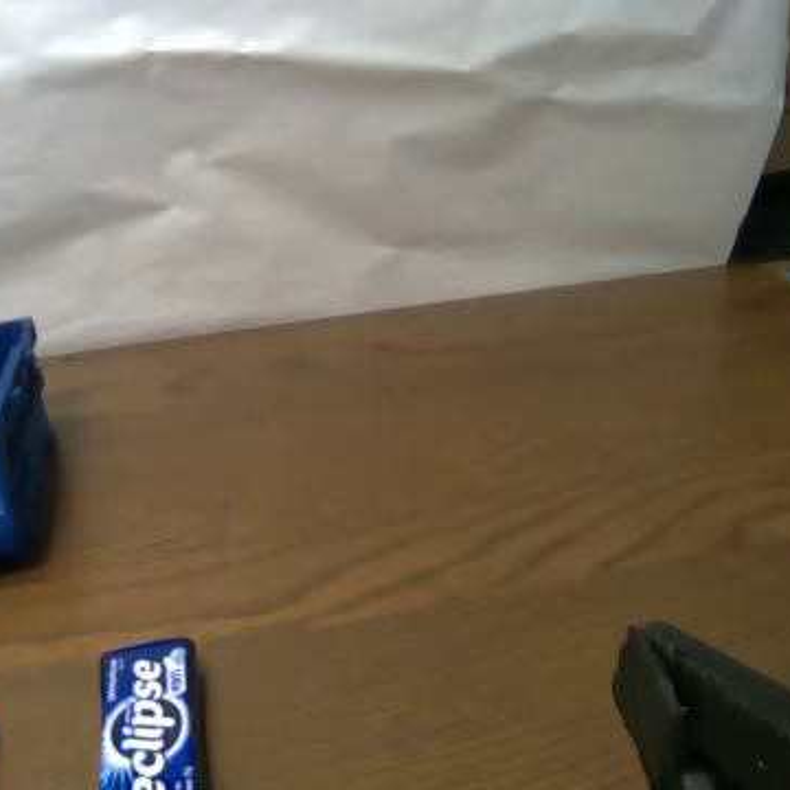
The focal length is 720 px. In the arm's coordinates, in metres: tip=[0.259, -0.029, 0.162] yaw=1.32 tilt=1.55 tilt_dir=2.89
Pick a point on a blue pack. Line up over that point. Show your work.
Blue pack: at (150, 736)
Spot straight below the gripper: below the picture
Gap right in the picture ≈ -0.066 m
Gap up in the picture ≈ 0.093 m
Picture right, in the arm's axes = (cos(yaw), sin(yaw)) = (cos(1.32), sin(1.32)) = (0.248, 0.969)
Picture up, in the arm's axes = (-sin(yaw), cos(yaw)) = (-0.969, 0.248)
Move = gap right · picture right + gap up · picture up = -0.066 · (0.248, 0.969) + 0.093 · (-0.969, 0.248) = (-0.106, -0.041) m
Goal = tip + move = (0.259, -0.029) + (-0.106, -0.041) = (0.153, -0.070) m
Length of the move = √((-0.106)² + (-0.041)²) = 0.114 m
Lined up before moving (within 0.02 m)? 0.114 ≥ 0.02, so no
